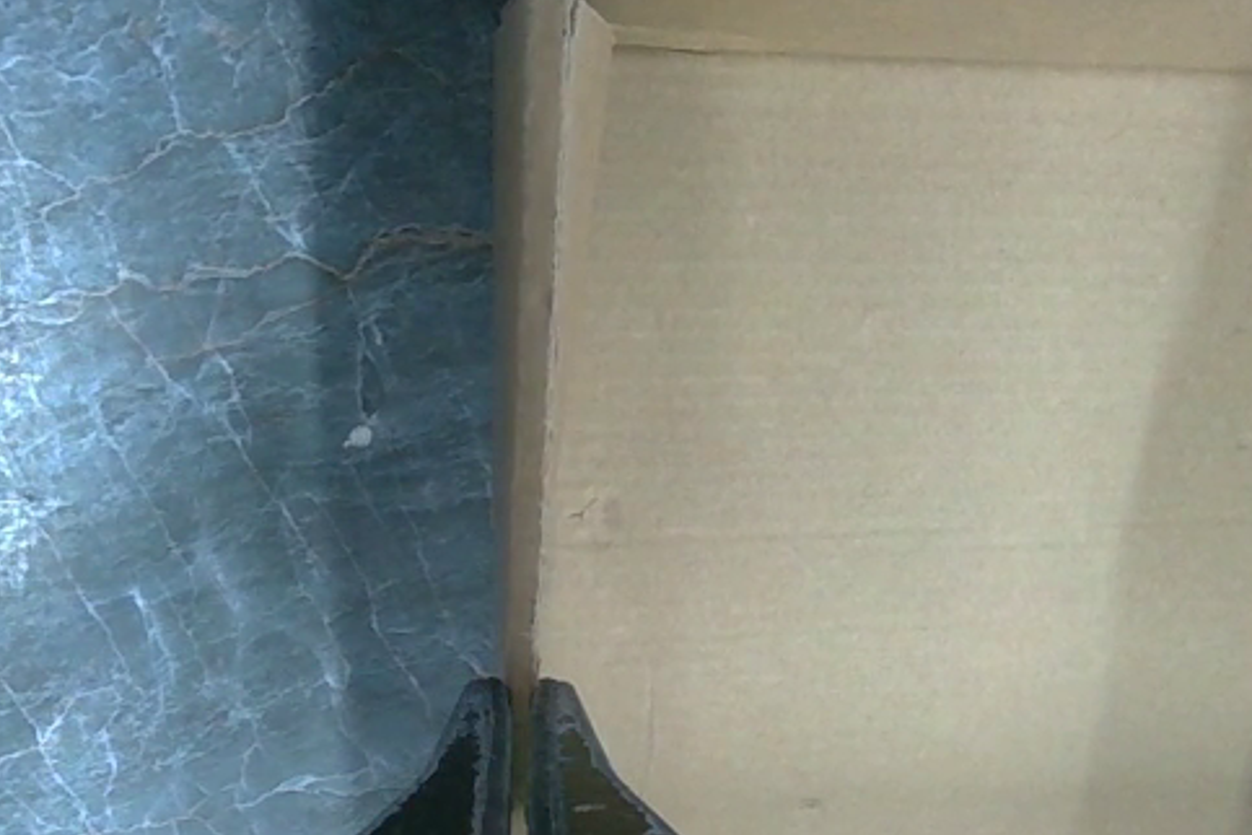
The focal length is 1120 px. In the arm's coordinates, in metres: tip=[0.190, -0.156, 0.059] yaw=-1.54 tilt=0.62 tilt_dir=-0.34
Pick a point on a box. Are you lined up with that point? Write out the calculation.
Box: at (1056, 278)
Spot straight below the gripper: (449, 587)
Error right in the picture ≈ 0.108 m
Error up in the picture ≈ 0.053 m
Picture right, in the arm's axes = (cos(yaw), sin(yaw)) = (cos(-1.54), sin(-1.54)) = (0.031, -1.000)
Picture up, in the arm's axes = (-sin(yaw), cos(yaw)) = (1.000, 0.031)
Move = error right × picture right + error up × picture up = 0.108 × (0.031, -1.000) + 0.053 × (1.000, 0.031) = (0.056, -0.106) m
New position = tip + move = (0.190, -0.156) + (0.056, -0.106) = (0.246, -0.262) m
Distance to move = √(0.056² + (-0.106)²) = 0.120 m
Lined up (within 0.02 m)? 0.120 ≥ 0.02, so no
